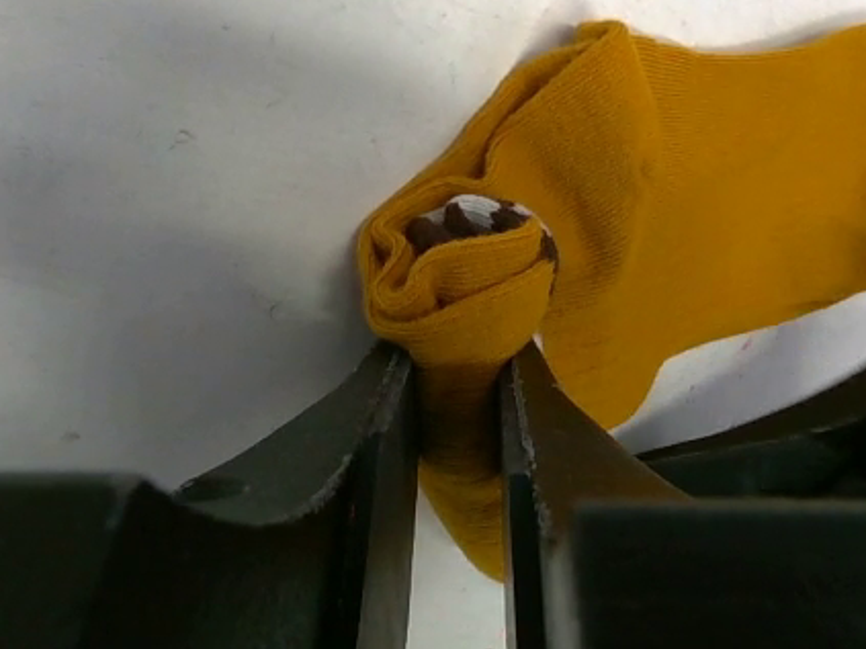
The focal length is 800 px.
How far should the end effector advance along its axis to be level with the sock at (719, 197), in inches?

2.3in.

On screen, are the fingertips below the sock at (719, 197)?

Yes.

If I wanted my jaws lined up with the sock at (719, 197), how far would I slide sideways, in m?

Right by 0.061m.

